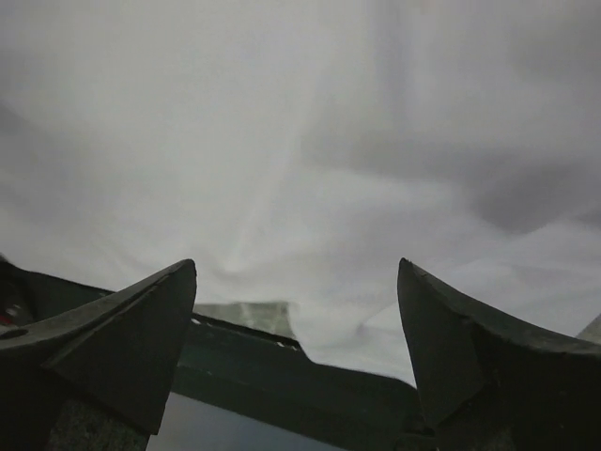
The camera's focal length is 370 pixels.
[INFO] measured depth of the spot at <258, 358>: 30.9 centimetres
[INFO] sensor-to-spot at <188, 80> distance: 20.4 centimetres
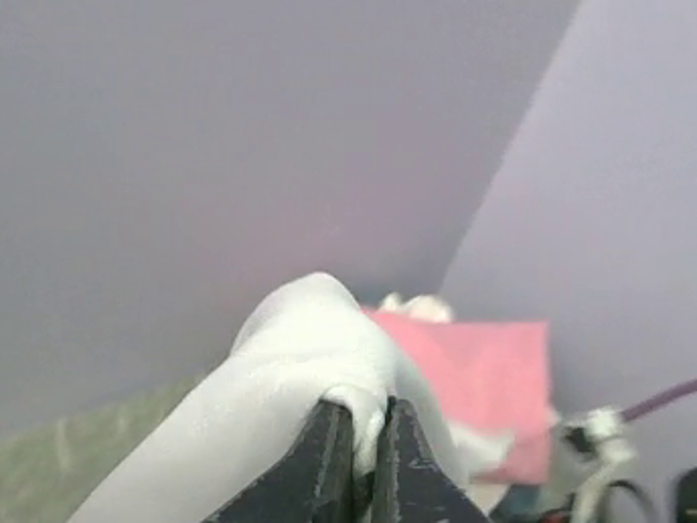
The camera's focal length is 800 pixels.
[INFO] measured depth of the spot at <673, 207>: 78.7 centimetres
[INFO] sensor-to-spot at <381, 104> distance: 74.3 centimetres
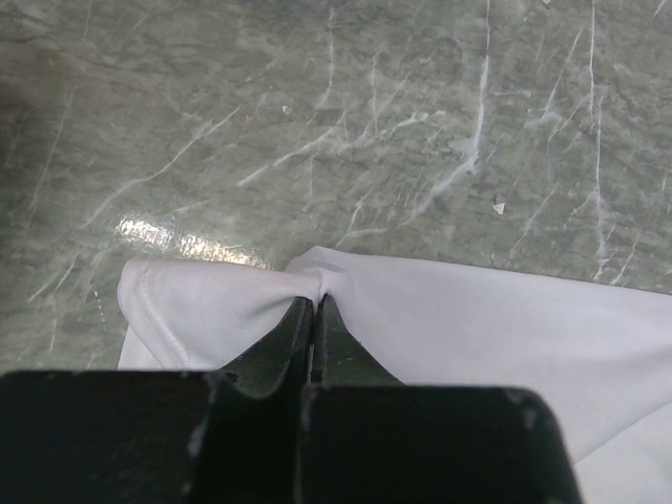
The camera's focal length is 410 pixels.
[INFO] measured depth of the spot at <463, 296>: 29.7 centimetres
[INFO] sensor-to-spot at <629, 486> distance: 29.1 centimetres
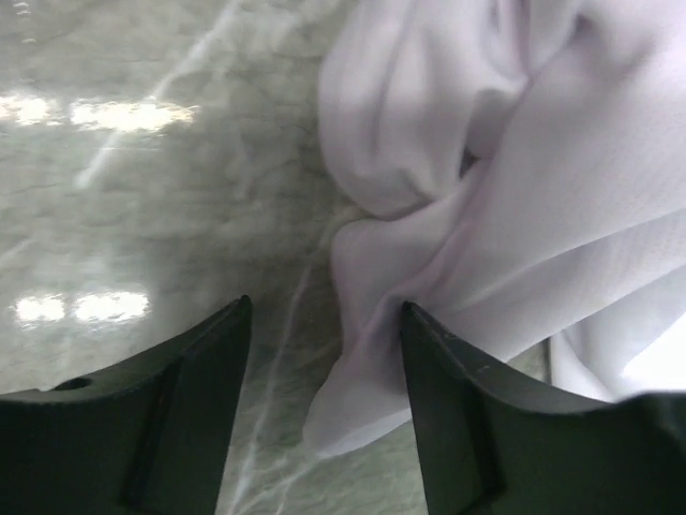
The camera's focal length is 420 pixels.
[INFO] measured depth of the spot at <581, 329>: 16.9 centimetres
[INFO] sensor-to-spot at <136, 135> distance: 13.0 centimetres
